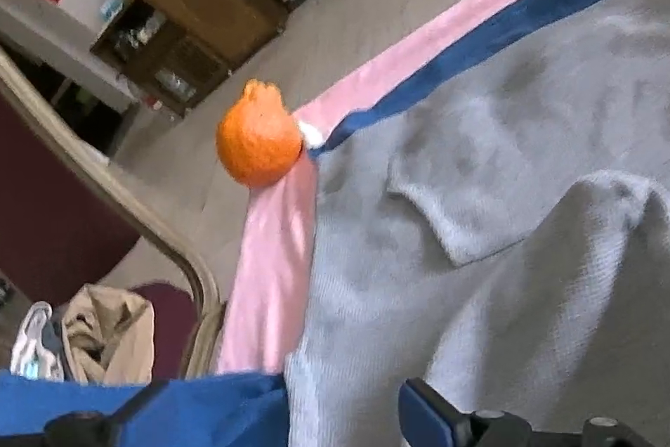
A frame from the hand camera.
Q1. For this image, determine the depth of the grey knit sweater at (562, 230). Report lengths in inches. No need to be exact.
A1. That's 9 in.

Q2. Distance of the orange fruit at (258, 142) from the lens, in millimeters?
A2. Its depth is about 532 mm.

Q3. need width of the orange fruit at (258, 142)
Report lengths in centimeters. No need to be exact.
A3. Probably around 9 cm.

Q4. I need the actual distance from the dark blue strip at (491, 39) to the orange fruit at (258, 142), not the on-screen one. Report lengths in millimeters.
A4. 255 mm or so.

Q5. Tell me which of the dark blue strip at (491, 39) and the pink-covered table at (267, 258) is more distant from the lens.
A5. The pink-covered table, it's more distant.

